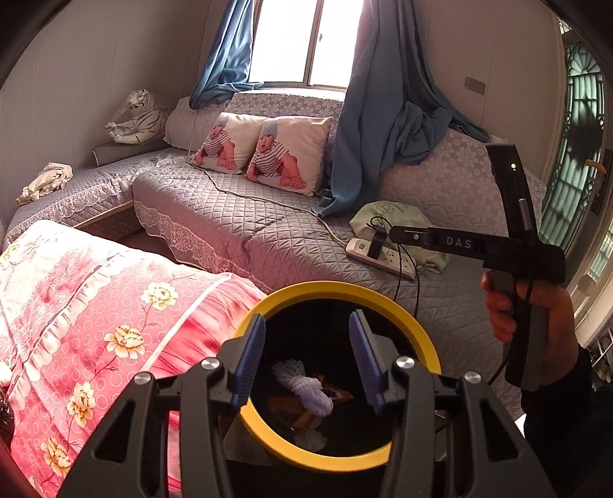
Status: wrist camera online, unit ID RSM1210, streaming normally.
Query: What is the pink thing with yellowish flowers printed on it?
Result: It is a piece of floral bedding, such as a quilt.
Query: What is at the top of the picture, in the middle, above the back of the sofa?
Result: It is a bright window.
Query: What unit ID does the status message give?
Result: RSM1210
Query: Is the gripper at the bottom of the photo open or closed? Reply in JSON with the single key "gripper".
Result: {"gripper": "open"}
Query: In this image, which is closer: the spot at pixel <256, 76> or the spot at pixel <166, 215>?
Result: The spot at pixel <166, 215>
